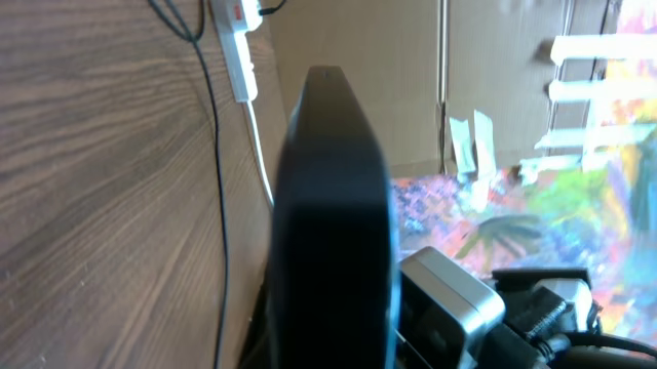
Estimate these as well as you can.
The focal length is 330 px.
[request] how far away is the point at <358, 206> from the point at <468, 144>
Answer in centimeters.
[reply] About 101.0 cm
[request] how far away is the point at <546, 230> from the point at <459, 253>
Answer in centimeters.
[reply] About 29.2 cm
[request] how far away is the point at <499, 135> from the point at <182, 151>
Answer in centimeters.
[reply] About 89.2 cm
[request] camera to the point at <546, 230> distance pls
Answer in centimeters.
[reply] About 110.4 cm
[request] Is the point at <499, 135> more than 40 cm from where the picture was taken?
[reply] Yes
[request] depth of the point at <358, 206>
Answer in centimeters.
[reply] About 4.8 cm
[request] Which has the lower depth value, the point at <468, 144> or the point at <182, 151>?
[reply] The point at <182, 151>
